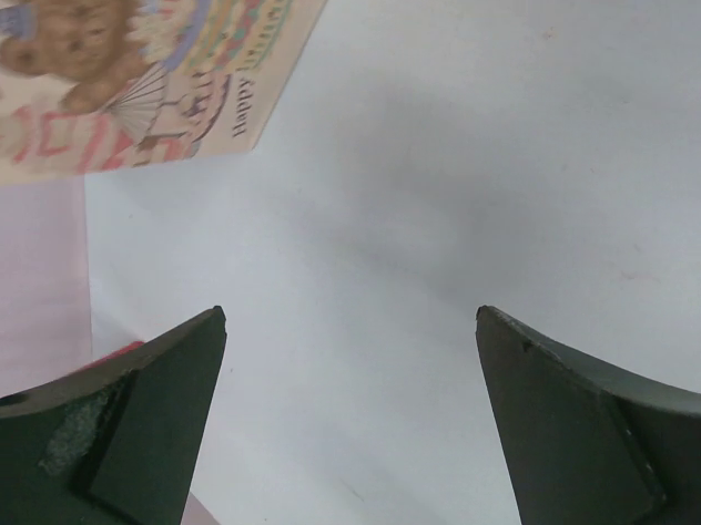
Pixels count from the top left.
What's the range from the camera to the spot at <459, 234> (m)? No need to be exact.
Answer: 0.22 m
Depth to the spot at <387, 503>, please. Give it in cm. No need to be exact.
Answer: 32 cm
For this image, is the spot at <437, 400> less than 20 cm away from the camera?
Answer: No
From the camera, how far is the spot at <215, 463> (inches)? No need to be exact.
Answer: 19 in
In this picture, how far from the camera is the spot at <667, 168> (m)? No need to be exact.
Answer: 0.16 m
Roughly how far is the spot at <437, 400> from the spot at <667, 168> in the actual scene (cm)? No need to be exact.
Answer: 17 cm
